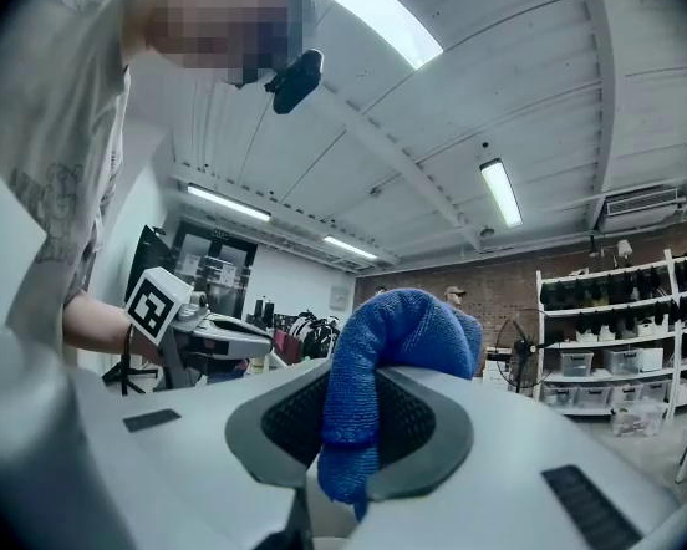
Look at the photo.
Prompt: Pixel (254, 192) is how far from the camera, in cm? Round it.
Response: 276 cm

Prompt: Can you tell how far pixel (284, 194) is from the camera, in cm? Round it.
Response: 278 cm

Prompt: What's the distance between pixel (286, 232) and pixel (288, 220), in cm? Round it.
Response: 78 cm

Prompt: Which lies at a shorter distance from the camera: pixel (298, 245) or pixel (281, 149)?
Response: pixel (281, 149)

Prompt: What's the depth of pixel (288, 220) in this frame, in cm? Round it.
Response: 316 cm

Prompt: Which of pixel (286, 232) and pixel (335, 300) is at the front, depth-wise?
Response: pixel (286, 232)

